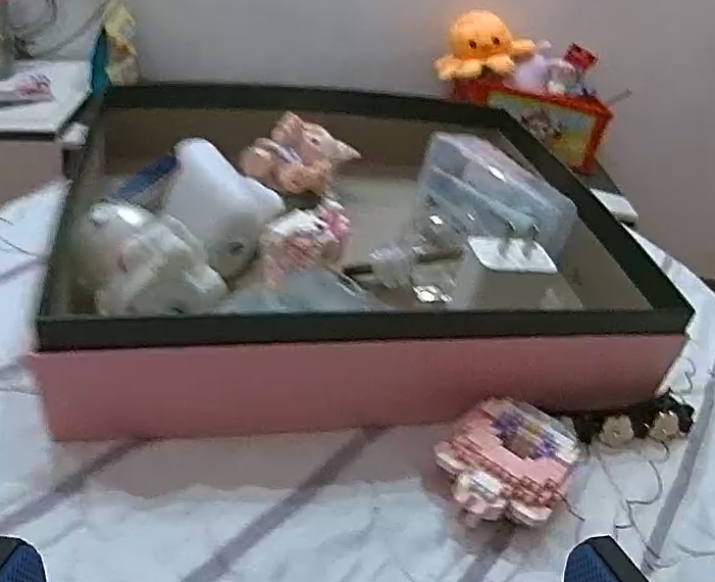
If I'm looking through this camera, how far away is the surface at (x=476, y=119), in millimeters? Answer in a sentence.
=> From the viewpoint of this photo, the surface at (x=476, y=119) is 440 mm away.
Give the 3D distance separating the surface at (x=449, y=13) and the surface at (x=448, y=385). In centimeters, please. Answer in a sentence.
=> The actual distance between the surface at (x=449, y=13) and the surface at (x=448, y=385) is close to 131.3 cm.
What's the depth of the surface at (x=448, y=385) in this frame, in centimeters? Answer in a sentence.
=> From the viewpoint of this photo, the surface at (x=448, y=385) is 24.0 cm away.
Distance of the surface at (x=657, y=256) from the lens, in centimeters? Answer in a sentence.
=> Along the camera's viewing axis, the surface at (x=657, y=256) is 40.8 cm out.
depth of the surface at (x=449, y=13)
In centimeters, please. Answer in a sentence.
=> Relative to the camera, the surface at (x=449, y=13) sits at a depth of 134.9 cm.
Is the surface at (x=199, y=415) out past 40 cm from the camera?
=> Nope.
